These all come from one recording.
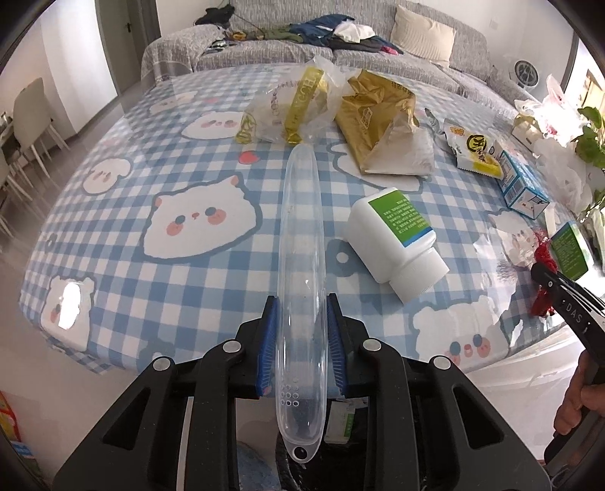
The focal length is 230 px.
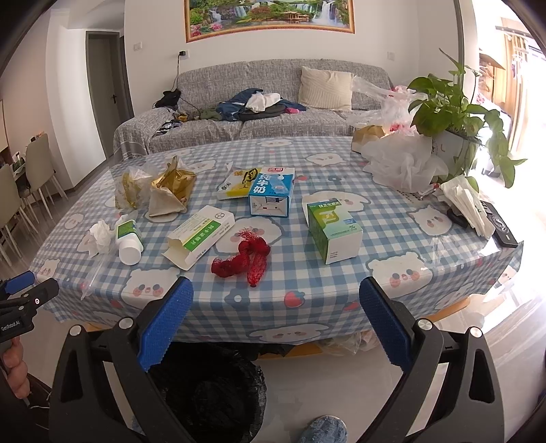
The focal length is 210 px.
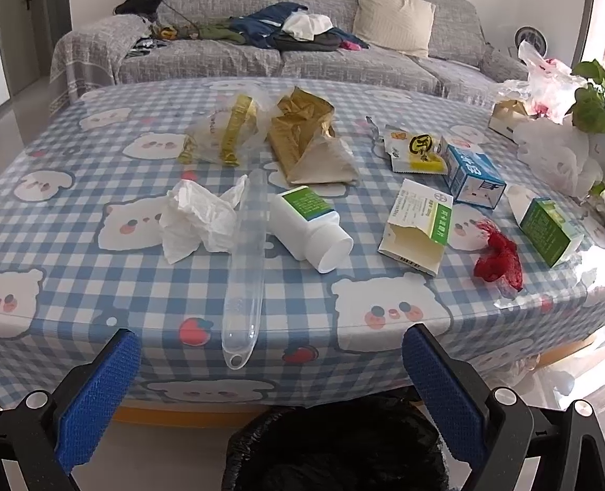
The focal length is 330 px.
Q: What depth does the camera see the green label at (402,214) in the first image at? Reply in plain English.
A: About 5.1 inches.
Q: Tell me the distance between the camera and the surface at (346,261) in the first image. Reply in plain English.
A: Estimated at 6.3 inches.
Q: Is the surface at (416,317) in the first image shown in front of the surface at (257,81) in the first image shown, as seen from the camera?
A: Yes
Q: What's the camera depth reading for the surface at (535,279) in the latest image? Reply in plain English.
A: I'd estimate 11.5 inches.
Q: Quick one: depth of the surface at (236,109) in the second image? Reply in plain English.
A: Looks like 48.2 inches.
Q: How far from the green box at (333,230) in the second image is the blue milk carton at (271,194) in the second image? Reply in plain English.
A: 4.7 inches
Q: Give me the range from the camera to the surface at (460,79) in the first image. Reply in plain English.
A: The depth is 31.8 inches.
